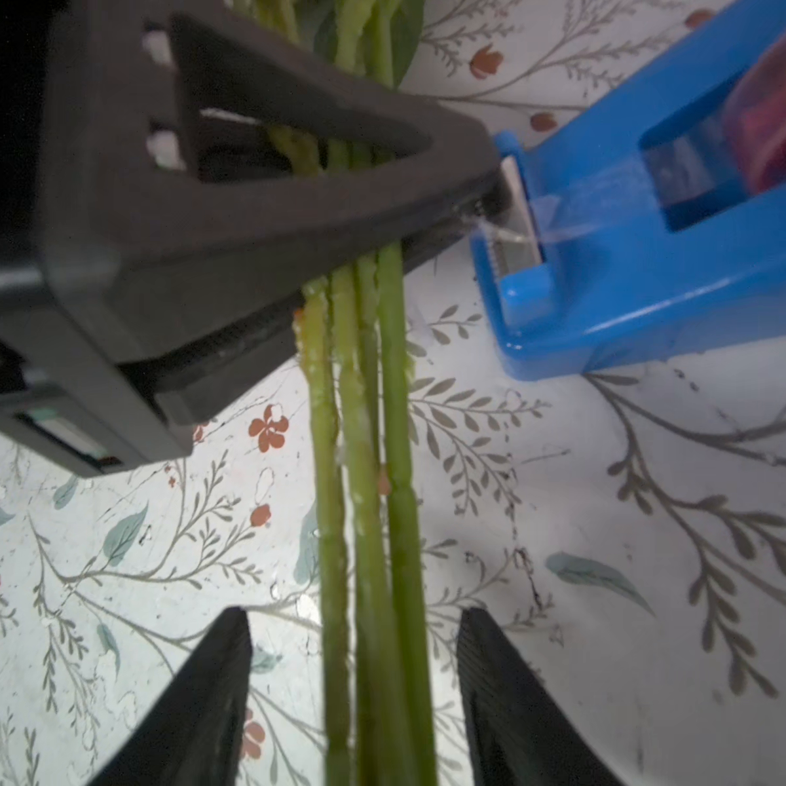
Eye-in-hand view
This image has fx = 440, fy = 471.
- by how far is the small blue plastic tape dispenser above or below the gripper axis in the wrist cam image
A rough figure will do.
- 3 inches up.
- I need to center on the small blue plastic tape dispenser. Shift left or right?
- Right.
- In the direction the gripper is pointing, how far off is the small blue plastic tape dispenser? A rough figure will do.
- Roughly 1 inch.
